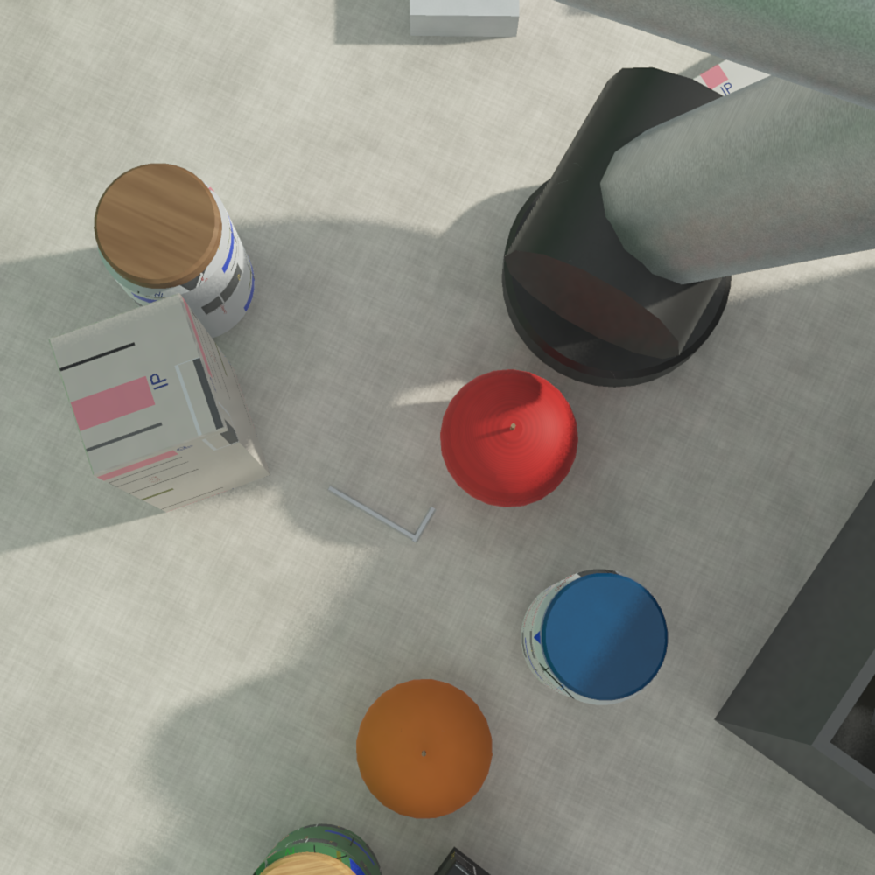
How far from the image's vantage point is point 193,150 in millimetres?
895

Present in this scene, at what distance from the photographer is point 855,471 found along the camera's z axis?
2.841 ft

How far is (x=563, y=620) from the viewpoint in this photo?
71.8 centimetres

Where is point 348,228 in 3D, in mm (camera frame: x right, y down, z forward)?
(-57, -133, 888)

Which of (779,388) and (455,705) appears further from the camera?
(779,388)

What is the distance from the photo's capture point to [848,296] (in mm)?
883

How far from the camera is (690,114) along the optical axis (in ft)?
2.127

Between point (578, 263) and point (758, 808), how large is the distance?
36.1 cm

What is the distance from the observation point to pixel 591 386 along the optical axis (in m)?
0.873

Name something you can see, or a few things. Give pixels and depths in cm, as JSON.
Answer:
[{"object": "hex key", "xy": [384, 519], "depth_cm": 85.7}]

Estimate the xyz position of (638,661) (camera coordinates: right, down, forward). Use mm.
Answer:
(103, 115, 716)

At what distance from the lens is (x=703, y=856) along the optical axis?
83.2cm

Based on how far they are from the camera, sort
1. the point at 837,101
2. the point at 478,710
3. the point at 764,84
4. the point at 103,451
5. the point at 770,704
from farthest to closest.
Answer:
the point at 478,710 → the point at 770,704 → the point at 103,451 → the point at 764,84 → the point at 837,101

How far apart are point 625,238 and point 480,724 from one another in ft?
0.945

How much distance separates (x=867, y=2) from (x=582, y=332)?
0.445 meters

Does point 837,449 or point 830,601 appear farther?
point 837,449

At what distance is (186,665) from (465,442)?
222 millimetres

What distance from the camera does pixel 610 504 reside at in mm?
863
